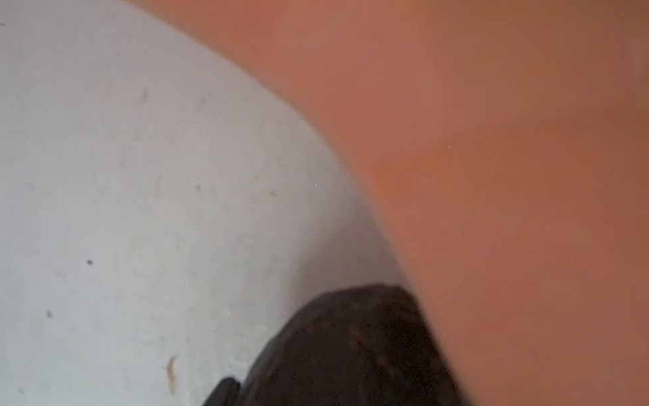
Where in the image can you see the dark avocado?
[347, 405]

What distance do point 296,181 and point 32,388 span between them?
0.105 m

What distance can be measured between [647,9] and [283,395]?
0.089 meters

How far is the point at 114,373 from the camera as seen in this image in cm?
14.2

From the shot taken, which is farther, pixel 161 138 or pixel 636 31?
pixel 161 138

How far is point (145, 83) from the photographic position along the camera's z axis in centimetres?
12.7

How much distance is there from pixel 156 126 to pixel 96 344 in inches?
2.48

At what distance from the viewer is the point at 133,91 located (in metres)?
0.129

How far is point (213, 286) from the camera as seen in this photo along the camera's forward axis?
129mm

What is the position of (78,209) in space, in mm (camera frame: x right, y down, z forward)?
(-71, 1, 139)

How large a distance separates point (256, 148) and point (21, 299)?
0.089 metres

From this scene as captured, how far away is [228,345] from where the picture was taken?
0.426 ft

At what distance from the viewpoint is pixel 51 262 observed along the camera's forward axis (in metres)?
0.145

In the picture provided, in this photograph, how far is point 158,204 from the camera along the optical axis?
0.131 metres

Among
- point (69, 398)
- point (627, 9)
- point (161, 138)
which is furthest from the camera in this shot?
point (69, 398)

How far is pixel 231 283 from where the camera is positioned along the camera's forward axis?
0.127 m

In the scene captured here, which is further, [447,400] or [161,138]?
[161,138]

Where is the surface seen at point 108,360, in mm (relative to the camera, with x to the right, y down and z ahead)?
(-61, 41, 142)
